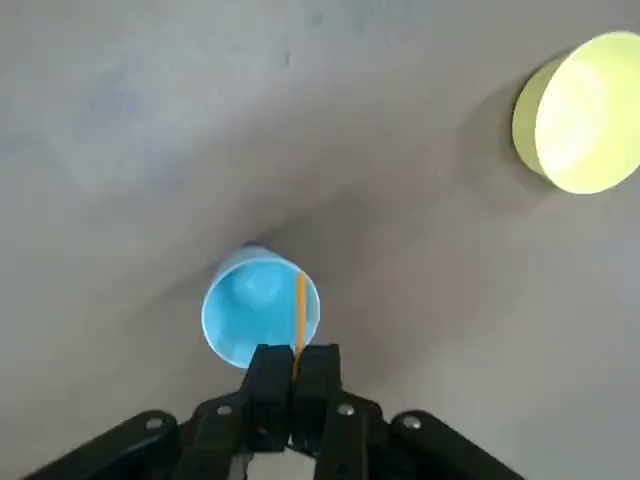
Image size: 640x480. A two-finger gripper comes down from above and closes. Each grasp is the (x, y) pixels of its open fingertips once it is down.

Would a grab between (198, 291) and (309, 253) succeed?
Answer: No

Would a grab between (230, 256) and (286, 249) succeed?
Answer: No

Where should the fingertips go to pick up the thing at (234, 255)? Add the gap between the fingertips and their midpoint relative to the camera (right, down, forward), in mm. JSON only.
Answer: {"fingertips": [[245, 240], [255, 275]], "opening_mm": 28, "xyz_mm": [-52, 10, 281]}

